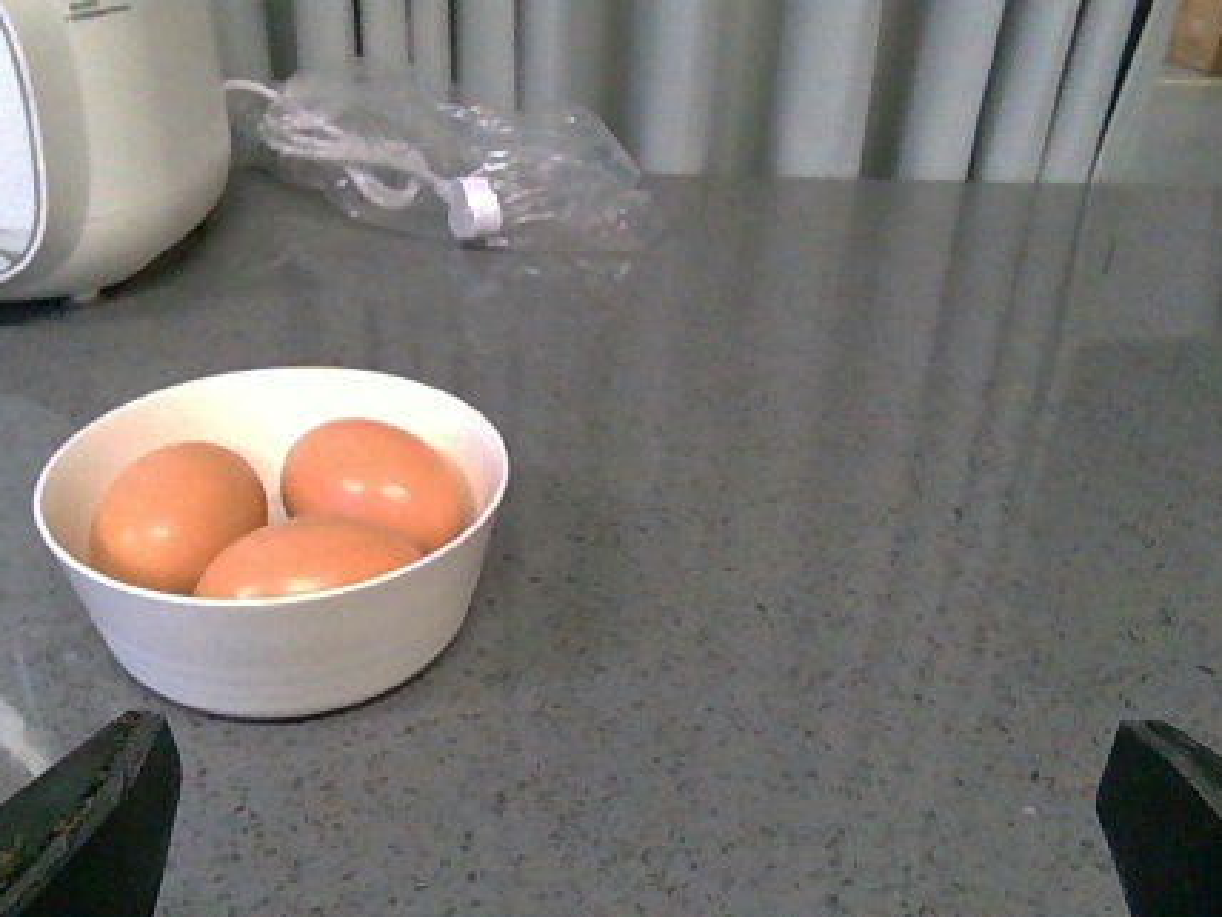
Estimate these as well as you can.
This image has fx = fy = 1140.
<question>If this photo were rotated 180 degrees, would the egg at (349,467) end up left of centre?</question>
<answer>no</answer>
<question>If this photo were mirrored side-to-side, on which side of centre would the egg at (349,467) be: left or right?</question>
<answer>right</answer>
